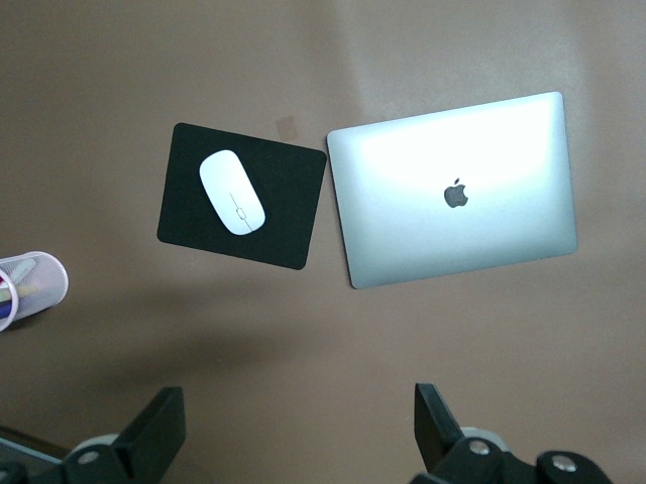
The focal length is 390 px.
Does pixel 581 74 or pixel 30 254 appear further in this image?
pixel 30 254

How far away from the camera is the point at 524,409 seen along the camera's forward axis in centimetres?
55.1

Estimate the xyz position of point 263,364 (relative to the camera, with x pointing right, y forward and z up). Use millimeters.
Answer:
(-88, 554, -168)

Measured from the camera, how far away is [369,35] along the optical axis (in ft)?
1.620

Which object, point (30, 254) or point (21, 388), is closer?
point (30, 254)

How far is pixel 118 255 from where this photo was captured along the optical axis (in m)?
0.540

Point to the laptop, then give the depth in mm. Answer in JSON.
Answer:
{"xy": [454, 193], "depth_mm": 510}

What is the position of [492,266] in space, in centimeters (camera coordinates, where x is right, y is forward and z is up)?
(22.2, 52.2, -2.7)

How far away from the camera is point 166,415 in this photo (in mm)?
133

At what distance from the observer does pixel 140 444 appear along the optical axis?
0.116 metres

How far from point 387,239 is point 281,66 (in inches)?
10.38

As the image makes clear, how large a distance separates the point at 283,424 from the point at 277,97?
1.495ft

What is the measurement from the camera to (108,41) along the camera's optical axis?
1.653ft

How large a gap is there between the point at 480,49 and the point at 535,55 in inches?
2.73

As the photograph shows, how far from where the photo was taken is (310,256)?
1.746 ft

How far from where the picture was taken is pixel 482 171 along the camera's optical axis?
506 millimetres

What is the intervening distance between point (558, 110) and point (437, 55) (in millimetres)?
169
